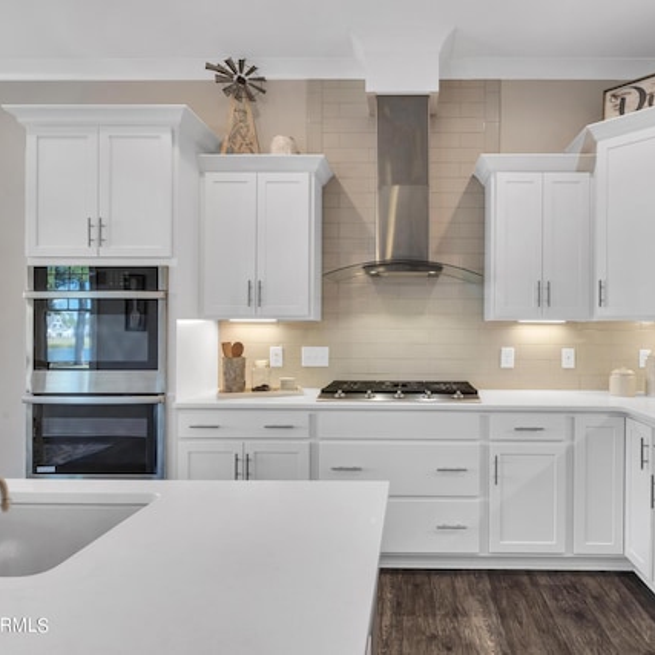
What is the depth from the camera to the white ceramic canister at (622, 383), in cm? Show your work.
Edge pixels: (622, 367), (622, 396)
Real span across the view ≈ 17.3 cm
Span in pixels = 396 − 367 = 29 px
Focal length ≈ 530 px
Depth = focal length × real span / span in pixels = 530 × 17.3 / 29 = 316.2 cm
